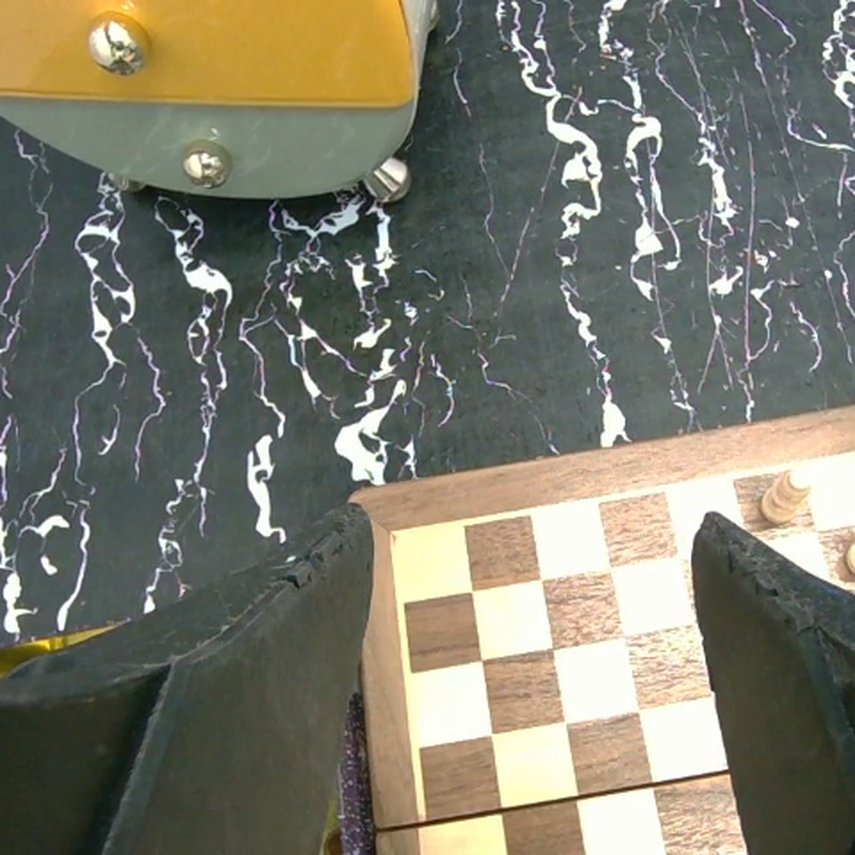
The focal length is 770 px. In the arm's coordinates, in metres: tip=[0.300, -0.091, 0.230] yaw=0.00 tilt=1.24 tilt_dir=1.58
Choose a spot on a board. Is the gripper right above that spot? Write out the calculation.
Board: pixel (537, 699)
Spot straight below the gripper: (554, 637)
Gap right in the image: about -0.008 m
Gap up in the image: about -0.025 m
Image right, in the arm's axes = (cos(yaw), sin(yaw)) = (cos(0.00), sin(0.00)) = (1.000, 0.000)
Image up, in the arm's axes = (-sin(yaw), cos(yaw)) = (0.000, 1.000)
Move = gap right * image right + gap up * image up = -0.008 * (1.000, 0.000) + (-0.025) * (0.000, 1.000) = (-0.008, -0.025) m
New position = tip + move = (0.300, -0.091) + (-0.008, -0.025) = (0.292, -0.116) m
Length of the move = sqrt((-0.008)^2 + (-0.025)^2) = 0.026 m
Lined up (within 0.02 m)? 0.026 >= 0.02, so no
